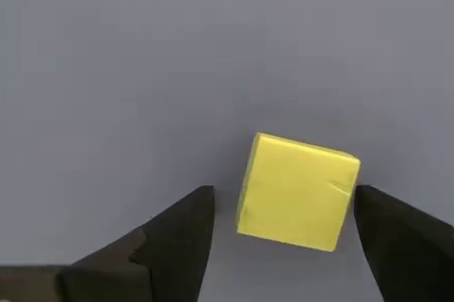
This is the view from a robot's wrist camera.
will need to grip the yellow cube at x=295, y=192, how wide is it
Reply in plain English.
For the yellow cube at x=295, y=192, the width is 30 mm.
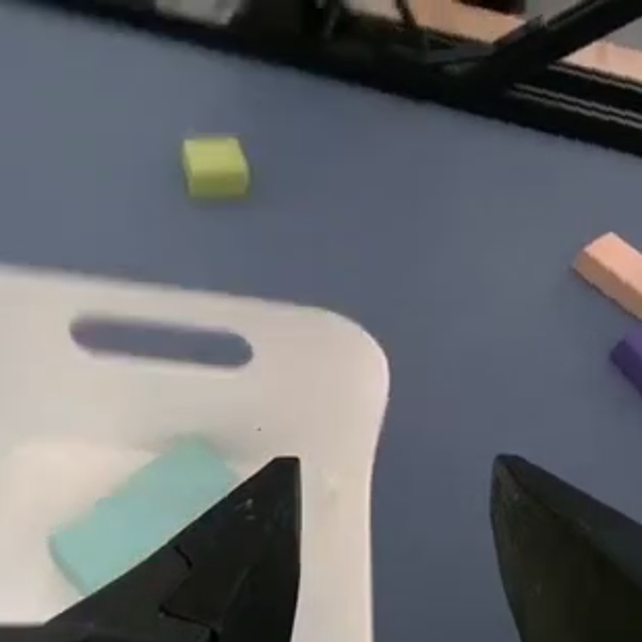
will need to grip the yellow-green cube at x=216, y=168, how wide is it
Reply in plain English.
For the yellow-green cube at x=216, y=168, the width is 34 mm.
